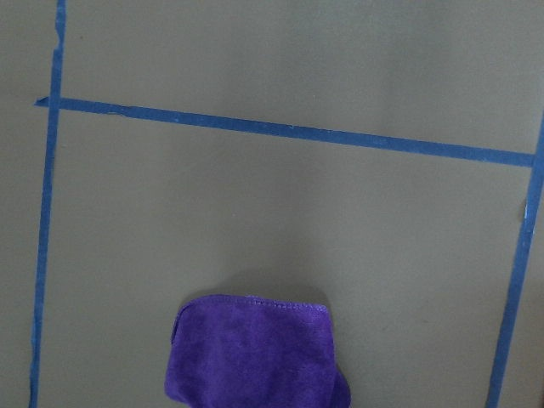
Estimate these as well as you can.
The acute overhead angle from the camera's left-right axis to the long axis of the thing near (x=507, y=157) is 7°.
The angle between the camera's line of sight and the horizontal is 81°.
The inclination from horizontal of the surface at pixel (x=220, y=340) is 24°.
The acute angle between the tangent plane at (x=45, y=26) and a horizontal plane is 0°.
